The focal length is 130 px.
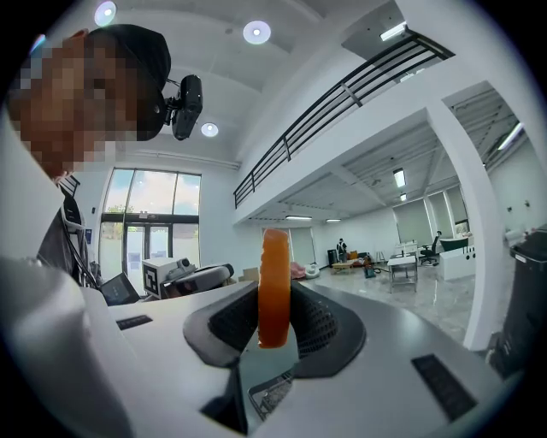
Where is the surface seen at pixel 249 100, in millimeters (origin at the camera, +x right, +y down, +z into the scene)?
(-729, -3626, 3108)

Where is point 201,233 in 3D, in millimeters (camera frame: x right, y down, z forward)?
(-2451, 509, 4024)

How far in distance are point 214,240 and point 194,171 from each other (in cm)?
270.8

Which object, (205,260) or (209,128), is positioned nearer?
(209,128)

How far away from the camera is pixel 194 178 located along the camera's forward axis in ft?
14.539

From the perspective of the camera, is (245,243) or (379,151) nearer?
(379,151)

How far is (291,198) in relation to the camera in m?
3.397

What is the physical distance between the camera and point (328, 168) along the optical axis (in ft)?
5.636

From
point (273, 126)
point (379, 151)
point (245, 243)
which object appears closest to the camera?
point (379, 151)

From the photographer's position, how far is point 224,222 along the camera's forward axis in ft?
14.929

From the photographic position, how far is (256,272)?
15.465 feet

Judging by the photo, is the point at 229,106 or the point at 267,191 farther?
the point at 229,106

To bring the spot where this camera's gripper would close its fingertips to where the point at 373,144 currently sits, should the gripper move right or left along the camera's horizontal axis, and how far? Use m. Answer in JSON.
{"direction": "right", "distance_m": 1.201}

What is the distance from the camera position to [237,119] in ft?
12.218

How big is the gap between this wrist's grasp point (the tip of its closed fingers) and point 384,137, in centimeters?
188.7

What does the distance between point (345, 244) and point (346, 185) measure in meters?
4.962

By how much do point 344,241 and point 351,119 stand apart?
6.737 meters

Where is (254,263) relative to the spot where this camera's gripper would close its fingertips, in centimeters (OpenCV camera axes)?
(-75.4, 166.6, 474.8)

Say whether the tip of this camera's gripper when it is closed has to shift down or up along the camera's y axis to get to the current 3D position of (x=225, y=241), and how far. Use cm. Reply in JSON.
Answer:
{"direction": "down", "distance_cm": 76.0}

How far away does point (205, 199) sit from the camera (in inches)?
170.93

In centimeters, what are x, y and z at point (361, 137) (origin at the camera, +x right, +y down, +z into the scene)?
(101.0, -94.6, 118.3)

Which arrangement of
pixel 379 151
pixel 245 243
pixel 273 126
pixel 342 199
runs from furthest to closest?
pixel 245 243 > pixel 342 199 > pixel 273 126 > pixel 379 151

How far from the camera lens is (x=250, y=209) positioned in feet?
11.192

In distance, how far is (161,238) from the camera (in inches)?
134.39

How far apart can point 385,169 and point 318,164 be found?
1.920 meters

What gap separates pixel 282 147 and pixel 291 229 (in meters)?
4.547

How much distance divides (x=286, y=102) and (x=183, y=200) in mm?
4503
